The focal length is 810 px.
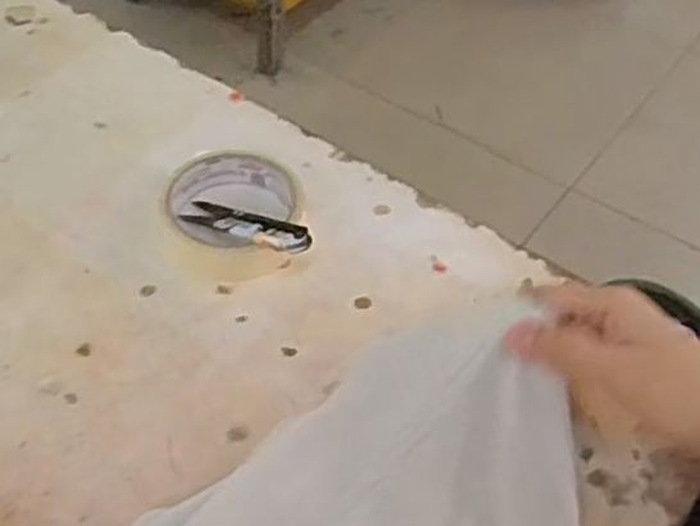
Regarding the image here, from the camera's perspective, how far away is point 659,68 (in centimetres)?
190.8

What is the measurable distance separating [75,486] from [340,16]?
161.5cm

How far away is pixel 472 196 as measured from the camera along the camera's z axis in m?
1.643

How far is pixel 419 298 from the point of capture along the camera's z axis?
1.592 ft

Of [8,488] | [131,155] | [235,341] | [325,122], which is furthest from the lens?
[325,122]

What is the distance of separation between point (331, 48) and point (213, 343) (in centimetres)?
151.3

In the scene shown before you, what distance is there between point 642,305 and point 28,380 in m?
0.321

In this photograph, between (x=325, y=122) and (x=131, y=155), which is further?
(x=325, y=122)

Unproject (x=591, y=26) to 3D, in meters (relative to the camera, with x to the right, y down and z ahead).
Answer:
(0.556, -0.554, 1.954)

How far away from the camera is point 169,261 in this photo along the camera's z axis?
487 millimetres

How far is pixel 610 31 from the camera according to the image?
194.2cm

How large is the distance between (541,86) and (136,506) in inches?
69.18

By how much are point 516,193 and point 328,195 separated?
1.157 meters

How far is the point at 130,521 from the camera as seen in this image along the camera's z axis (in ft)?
1.286

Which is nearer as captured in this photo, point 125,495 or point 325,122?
point 125,495

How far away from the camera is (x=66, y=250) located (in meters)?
0.492

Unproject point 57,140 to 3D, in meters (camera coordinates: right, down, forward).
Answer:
(-0.209, -0.087, 0.554)

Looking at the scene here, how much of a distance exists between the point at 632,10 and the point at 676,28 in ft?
0.334

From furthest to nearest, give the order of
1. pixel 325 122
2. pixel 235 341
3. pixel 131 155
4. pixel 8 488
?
pixel 325 122 > pixel 131 155 > pixel 235 341 > pixel 8 488

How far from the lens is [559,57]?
6.456ft

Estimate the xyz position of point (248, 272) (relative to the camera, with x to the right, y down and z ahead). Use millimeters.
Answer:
(-62, 6, 486)

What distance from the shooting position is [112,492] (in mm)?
401

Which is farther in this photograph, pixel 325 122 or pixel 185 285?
pixel 325 122
